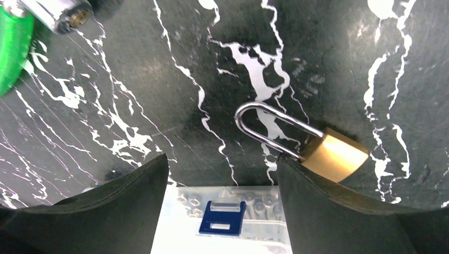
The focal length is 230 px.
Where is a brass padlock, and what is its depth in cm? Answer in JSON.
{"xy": [334, 155], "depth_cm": 12.5}
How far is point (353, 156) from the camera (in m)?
0.122
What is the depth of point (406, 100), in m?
0.110
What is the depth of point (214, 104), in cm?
13.4
